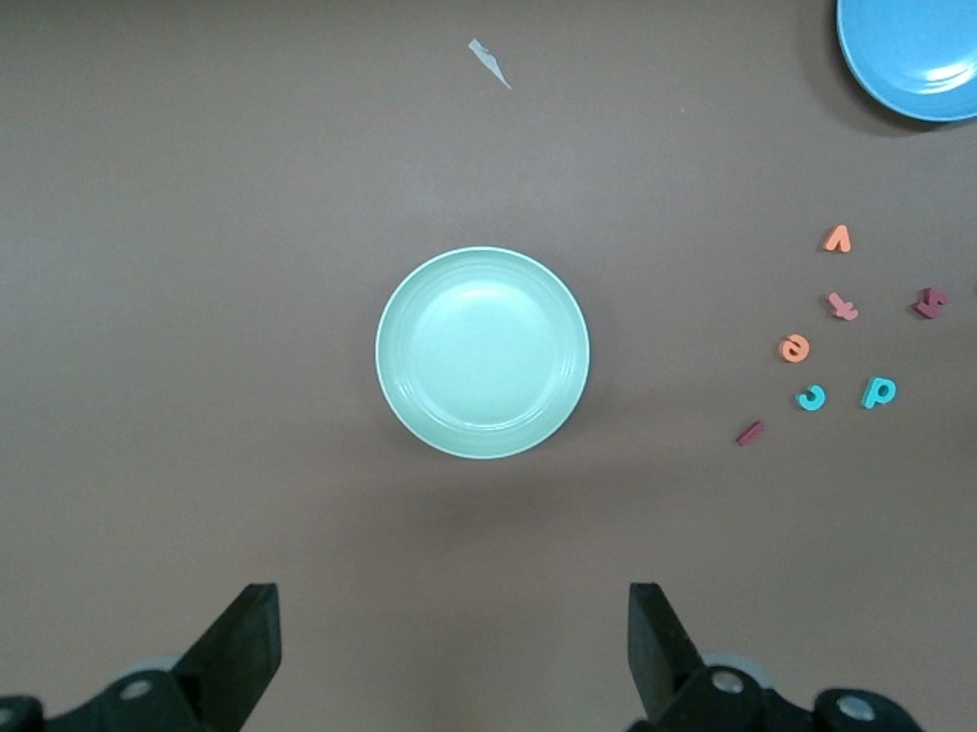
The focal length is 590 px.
Along the direction of approach, how far does the green plate at (x=484, y=353) lie ahead of the tips? (Unit: cm) Just the number.
40.8
In the gripper's own coordinates, how far up or down is the green plate at (x=484, y=353) from its approach axis? (Unit: cm) Just the number. Count up as positive.
+4.5
